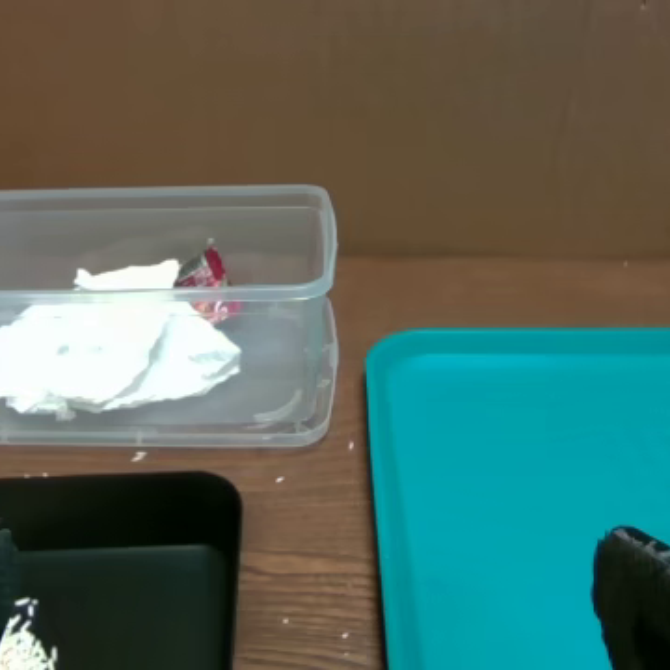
Input: My fingers vs the tissue: how far apart, left to right in m? No need to be exact.
Output: left: 0.14 m
Input: Do you need to move left to be aligned with the red snack wrapper?
Output: yes
Input: Determine if the end effector, advanced 0.8 m along its pointing direction, would still be short of the red snack wrapper.
Output: no
